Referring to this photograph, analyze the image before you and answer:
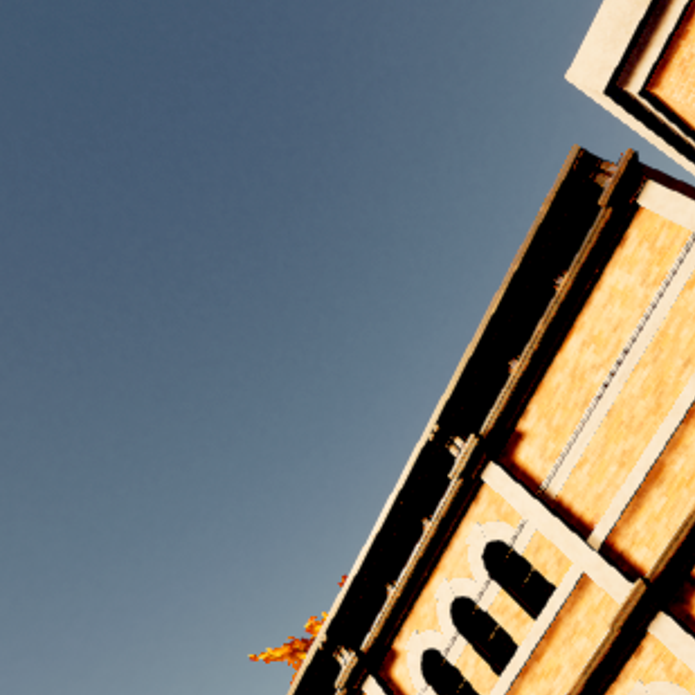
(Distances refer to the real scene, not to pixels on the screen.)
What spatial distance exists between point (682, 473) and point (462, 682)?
14.6ft

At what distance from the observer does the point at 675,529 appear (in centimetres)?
753

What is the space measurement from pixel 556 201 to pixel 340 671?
779 centimetres

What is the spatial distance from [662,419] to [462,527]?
10.7 ft

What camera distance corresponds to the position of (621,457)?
8.10 meters

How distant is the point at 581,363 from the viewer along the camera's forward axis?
862cm

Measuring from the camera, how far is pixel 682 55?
8.07 m

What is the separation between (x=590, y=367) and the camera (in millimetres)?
8515

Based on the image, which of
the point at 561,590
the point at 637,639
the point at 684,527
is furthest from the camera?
the point at 561,590

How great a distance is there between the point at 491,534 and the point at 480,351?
2.44 m

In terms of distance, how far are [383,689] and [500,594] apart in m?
2.58

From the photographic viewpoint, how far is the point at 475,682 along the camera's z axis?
9.32m

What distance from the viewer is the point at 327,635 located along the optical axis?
36.1 feet

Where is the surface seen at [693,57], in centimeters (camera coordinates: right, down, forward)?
(405, -335, 797)

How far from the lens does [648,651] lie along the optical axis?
762 centimetres

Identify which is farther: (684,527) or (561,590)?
(561,590)

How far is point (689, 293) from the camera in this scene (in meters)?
7.69

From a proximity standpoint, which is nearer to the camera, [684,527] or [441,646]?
[684,527]

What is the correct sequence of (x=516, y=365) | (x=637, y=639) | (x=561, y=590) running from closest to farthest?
(x=637, y=639), (x=561, y=590), (x=516, y=365)

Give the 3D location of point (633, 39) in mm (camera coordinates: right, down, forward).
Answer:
(3468, -3672, 8347)

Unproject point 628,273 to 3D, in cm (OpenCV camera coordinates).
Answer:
(342, -88, 826)

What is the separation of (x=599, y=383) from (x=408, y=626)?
4622 millimetres
